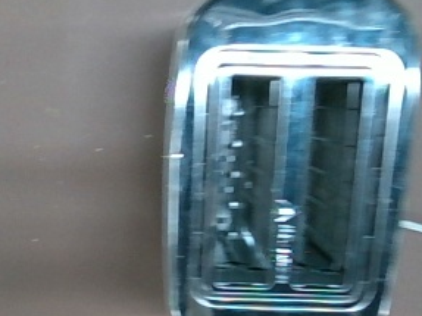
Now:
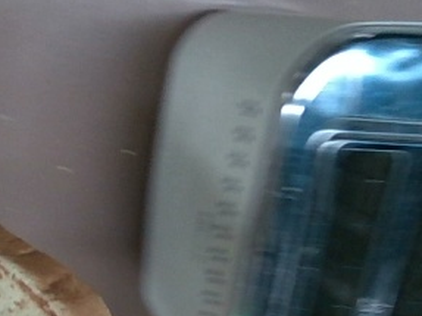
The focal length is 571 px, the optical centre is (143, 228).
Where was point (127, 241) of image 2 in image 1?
[151, 211]
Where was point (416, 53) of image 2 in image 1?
out of view
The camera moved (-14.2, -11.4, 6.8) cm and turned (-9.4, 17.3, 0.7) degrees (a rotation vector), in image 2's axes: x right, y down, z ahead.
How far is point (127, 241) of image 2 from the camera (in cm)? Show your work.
Match in image 1: (151, 211)
Lens distortion: small
With the camera's turn undone = (151, 211) rotated by (9.4, -17.3, -0.7) degrees = (-29, 113)
Parallax in x = -29 - 127 = -156 px
Pixels from centre = -29 - 143 = -172 px
Depth = (focal length * move right - pixels from centre * move ahead) / parallax = (571 * (-14.2) - (-172) * 6.8) / (-156) = (-8108.2 - (-1169.6)) / (-156) = -6938.6 / (-156) = 44.5 cm
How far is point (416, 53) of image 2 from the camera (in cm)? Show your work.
Match in image 1: out of view, so can't triangulate
Depth ≈ 25.0 cm
